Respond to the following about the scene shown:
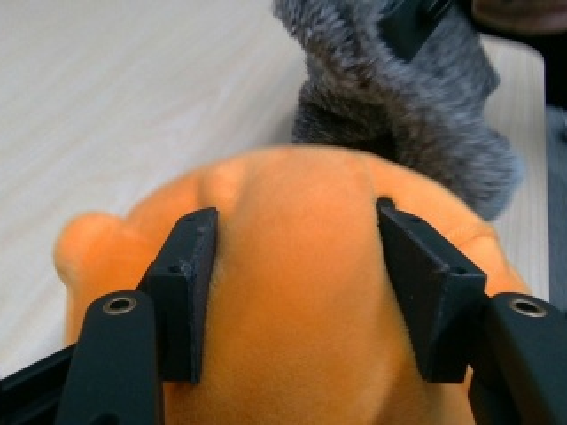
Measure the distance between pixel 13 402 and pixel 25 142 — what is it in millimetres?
230

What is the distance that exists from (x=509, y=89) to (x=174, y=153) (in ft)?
0.920

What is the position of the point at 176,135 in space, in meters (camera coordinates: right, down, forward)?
(-0.072, -0.052, 0.254)

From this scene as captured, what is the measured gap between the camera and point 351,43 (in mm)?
143

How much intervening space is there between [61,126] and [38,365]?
0.765 ft

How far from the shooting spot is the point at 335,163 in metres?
0.128

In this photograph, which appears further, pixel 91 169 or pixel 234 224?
pixel 91 169

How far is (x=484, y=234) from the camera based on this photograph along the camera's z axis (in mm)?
126

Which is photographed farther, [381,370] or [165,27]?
[165,27]

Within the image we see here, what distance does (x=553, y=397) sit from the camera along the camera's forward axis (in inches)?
1.94

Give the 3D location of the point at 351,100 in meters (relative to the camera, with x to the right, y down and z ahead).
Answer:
(0.032, -0.053, 0.181)

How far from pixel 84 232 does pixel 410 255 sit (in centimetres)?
12.5

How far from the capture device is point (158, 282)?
0.072 m

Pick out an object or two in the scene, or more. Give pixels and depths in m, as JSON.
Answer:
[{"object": "orange plush toy", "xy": [305, 353], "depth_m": 0.083}]

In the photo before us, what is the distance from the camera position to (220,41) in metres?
0.341

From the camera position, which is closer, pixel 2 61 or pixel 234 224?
pixel 234 224

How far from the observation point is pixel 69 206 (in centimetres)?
20.8

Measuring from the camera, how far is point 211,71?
308mm
